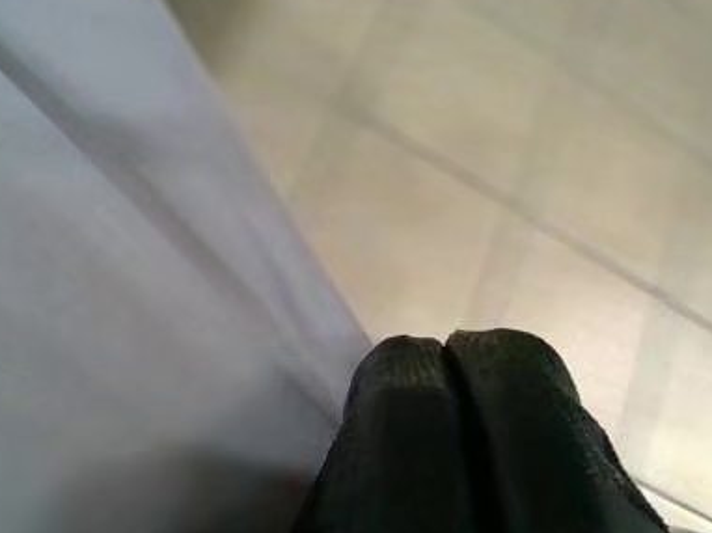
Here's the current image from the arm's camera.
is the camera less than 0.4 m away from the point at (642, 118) No.
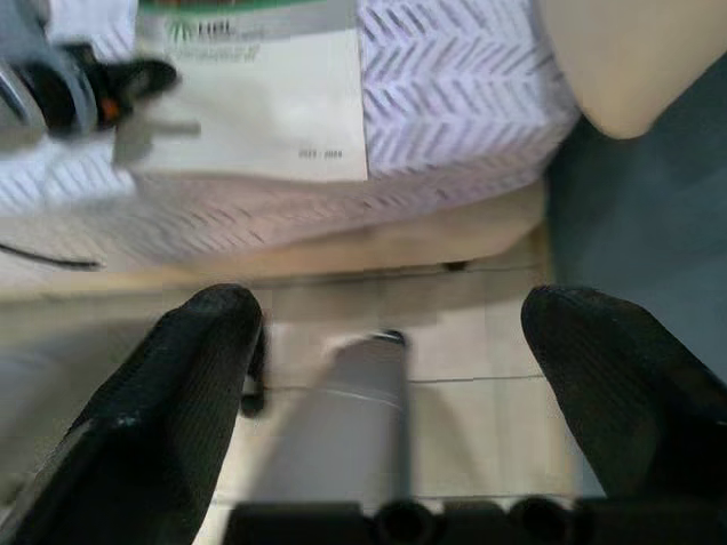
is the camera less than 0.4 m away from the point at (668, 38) Yes.
